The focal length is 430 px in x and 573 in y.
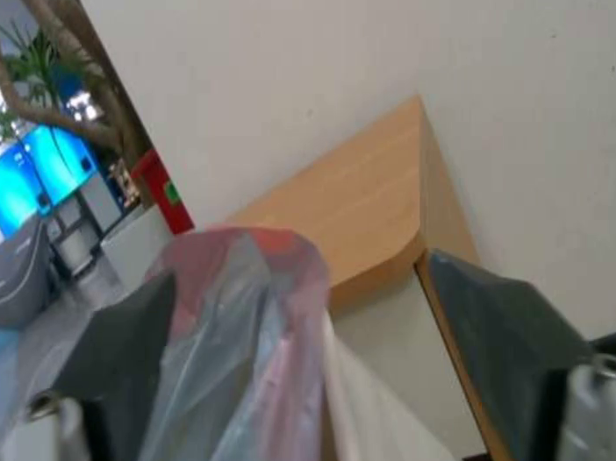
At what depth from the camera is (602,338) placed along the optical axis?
705 mm

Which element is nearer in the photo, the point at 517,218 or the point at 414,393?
the point at 414,393

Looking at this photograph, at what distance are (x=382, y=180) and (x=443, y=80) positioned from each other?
0.832 ft

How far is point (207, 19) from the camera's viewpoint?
25.76 inches

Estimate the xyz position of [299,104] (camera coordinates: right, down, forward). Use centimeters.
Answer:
(-1.5, -14.8, 67.2)

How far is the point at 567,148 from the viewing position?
0.633m

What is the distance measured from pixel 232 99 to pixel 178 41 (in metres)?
0.111

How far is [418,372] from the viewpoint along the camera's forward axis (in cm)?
37.0

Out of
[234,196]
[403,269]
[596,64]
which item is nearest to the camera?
[403,269]

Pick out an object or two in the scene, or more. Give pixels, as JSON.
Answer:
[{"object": "bag", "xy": [245, 365]}]

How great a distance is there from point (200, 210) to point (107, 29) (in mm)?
277

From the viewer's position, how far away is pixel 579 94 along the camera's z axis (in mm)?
609

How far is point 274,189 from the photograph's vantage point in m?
0.688

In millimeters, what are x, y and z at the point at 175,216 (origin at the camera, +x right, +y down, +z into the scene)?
(-306, -25, 962)

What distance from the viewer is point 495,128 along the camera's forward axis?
640 millimetres

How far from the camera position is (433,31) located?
610mm

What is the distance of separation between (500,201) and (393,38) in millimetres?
248

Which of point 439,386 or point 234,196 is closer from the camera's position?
point 439,386
